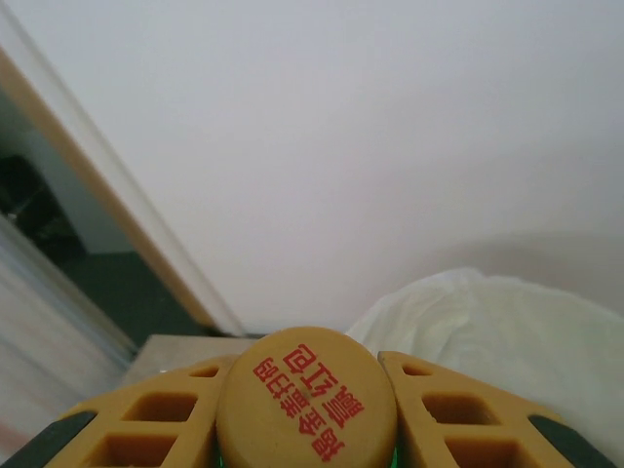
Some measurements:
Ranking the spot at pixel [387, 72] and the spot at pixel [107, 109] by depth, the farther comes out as the spot at pixel [107, 109].
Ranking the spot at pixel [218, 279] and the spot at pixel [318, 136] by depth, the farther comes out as the spot at pixel [218, 279].
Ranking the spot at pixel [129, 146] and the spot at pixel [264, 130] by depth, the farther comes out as the spot at pixel [129, 146].
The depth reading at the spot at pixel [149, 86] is 49.0 cm.
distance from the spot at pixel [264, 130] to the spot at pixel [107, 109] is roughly 24.5 cm
